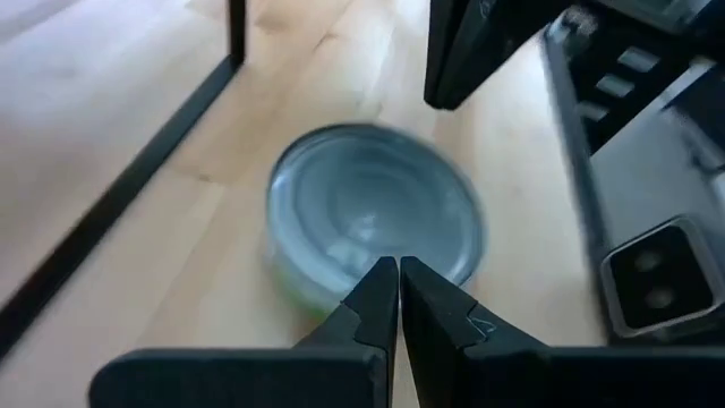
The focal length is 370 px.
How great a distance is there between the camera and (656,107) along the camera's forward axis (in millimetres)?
2329

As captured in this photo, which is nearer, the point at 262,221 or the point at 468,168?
the point at 262,221

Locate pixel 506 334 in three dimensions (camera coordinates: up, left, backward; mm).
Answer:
(-21, -24, -61)

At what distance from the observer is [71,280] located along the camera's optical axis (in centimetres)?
12.4

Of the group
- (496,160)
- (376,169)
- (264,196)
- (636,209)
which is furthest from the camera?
(636,209)

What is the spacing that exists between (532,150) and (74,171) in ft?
0.815

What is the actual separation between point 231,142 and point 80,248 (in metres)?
0.076

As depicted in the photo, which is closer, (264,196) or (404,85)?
(264,196)

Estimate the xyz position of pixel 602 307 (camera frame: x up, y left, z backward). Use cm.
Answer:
(-4.9, -11.5, -17.6)

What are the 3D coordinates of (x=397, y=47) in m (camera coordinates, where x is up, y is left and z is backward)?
(0.120, -0.024, -0.274)

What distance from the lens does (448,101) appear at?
0.504 ft

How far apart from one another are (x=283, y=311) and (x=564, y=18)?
0.504 metres

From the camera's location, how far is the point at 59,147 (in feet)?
0.496

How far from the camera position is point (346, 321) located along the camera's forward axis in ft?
0.217

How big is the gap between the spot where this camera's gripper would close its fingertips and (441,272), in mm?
19

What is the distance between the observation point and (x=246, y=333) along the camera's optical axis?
12.9cm

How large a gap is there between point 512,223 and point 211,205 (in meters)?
0.150

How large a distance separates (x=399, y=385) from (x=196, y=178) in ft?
0.392

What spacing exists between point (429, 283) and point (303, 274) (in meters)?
0.044

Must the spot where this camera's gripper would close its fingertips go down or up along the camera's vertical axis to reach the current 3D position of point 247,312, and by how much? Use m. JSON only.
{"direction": "down", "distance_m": 0.019}

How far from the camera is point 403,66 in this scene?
26.0cm

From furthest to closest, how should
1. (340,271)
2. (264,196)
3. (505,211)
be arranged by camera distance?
(505,211), (264,196), (340,271)

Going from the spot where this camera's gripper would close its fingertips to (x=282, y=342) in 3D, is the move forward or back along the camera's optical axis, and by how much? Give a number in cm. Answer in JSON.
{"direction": "forward", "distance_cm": 2.0}

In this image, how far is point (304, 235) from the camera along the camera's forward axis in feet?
0.384

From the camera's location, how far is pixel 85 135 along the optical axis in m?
0.158

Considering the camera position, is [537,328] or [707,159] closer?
[537,328]

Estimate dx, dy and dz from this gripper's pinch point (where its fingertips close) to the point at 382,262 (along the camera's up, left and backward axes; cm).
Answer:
(0.4, 0.6, 0.9)
